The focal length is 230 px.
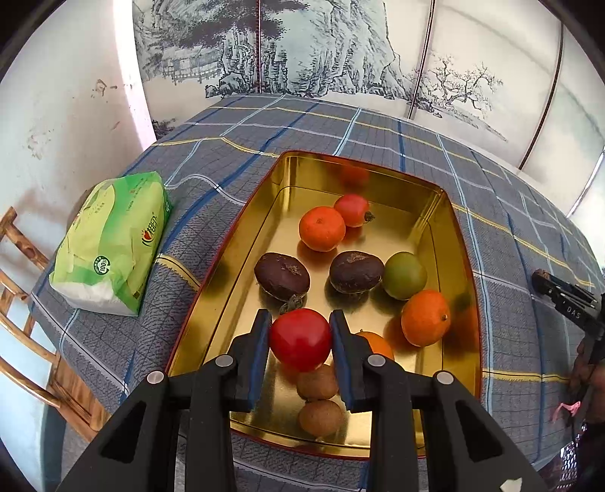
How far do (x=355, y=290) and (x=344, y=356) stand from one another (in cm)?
8.7

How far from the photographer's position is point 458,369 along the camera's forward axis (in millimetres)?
120

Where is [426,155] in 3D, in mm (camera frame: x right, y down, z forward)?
(233, -189, 359)

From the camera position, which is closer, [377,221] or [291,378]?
[291,378]

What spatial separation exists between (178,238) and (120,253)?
0.172ft

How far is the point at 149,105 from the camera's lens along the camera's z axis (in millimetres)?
636

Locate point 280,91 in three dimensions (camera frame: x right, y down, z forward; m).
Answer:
(-0.066, -0.531, 0.610)

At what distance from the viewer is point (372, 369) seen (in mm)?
70

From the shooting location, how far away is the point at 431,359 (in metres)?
0.15

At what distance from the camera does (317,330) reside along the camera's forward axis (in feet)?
0.33

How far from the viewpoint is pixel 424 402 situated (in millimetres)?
61

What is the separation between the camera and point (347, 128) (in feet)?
1.29

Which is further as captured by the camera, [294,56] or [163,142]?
[294,56]

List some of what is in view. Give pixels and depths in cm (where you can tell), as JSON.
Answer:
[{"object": "wooden chair", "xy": [27, 341]}, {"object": "green fruit", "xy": [404, 275], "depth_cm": 16.1}, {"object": "gold-lined tin", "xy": [242, 242], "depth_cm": 17.2}, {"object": "red tomato", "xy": [301, 339], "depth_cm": 9.8}, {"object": "green tissue pack", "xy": [114, 242], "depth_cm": 14.0}]

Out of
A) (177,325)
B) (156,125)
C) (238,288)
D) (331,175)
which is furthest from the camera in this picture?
(156,125)

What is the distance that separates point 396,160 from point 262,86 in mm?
553

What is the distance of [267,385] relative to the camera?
138mm

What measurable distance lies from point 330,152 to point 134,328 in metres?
0.33
